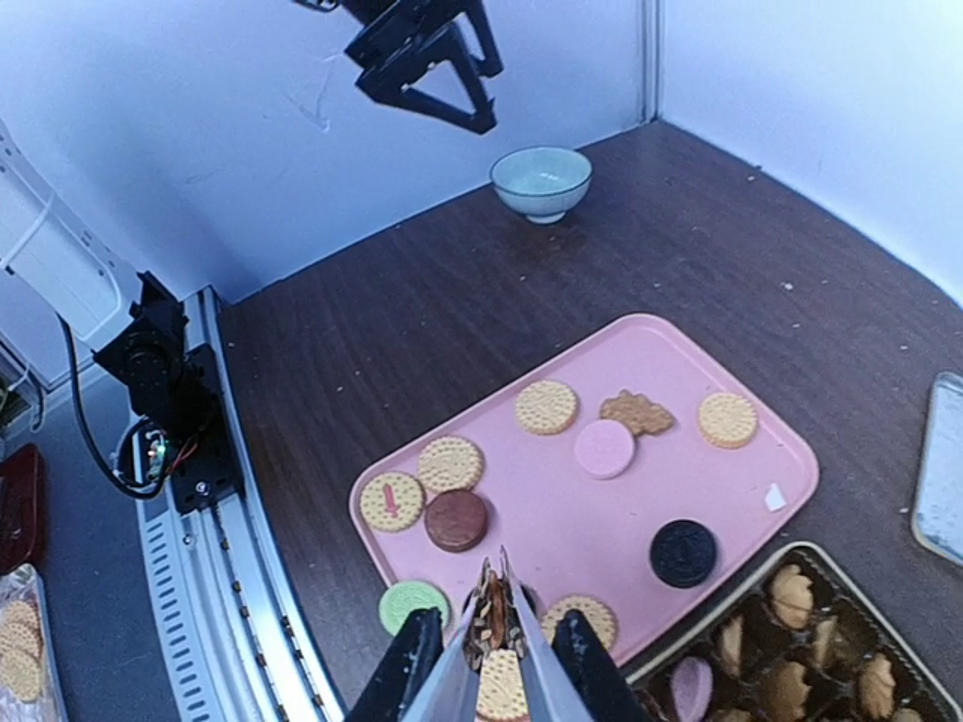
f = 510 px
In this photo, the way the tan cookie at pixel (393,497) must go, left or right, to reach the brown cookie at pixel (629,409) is right.
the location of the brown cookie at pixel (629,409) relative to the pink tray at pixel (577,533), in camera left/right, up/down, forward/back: 4.7 cm to the right, 8.0 cm up and 4.6 cm forward
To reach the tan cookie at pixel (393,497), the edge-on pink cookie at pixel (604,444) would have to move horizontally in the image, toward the left.
